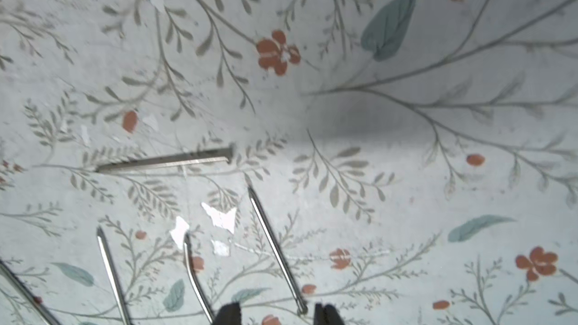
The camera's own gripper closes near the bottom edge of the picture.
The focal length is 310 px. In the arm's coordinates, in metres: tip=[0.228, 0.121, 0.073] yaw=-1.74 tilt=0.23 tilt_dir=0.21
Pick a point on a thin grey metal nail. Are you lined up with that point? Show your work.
Thin grey metal nail: at (253, 196)
Spot straight below the gripper: (294, 214)
Error right in the picture ≈ -0.022 m
Error up in the picture ≈ 0.009 m
Picture right, in the arm's axes = (cos(yaw), sin(yaw)) = (cos(-1.74), sin(-1.74)) = (-0.168, -0.986)
Picture up, in the arm's axes = (-sin(yaw), cos(yaw)) = (0.986, -0.168)
Move = error right · picture right + error up · picture up = -0.022 · (-0.168, -0.986) + 0.009 · (0.986, -0.168) = (0.013, 0.020) m
New position = tip + move = (0.228, 0.121) + (0.013, 0.020) = (0.241, 0.141) m
Distance to move = √(0.013² + 0.020²) = 0.024 m
Lined up (within 0.02 m)? 0.024 ≥ 0.02, so no
